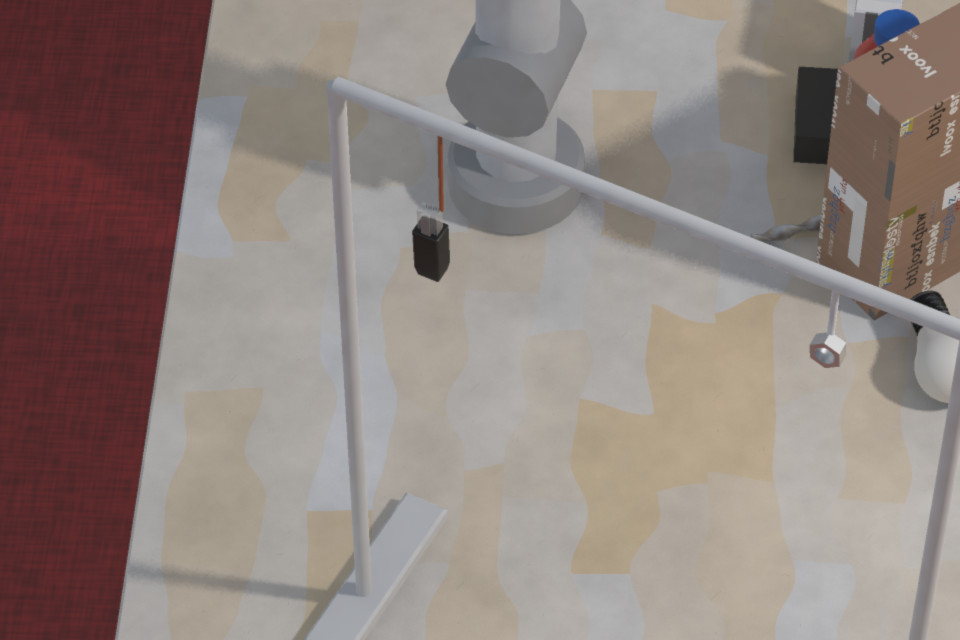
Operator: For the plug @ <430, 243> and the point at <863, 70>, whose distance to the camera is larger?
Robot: point at <863, 70>
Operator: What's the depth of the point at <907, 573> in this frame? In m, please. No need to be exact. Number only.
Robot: 2.0
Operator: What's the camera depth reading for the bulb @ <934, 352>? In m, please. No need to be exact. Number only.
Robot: 2.1
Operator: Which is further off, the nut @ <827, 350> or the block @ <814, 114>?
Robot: block
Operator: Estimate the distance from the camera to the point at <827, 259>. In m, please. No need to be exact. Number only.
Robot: 2.2
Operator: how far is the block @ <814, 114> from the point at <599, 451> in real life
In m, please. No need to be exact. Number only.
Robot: 0.3
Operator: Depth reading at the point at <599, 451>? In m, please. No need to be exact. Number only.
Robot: 2.1
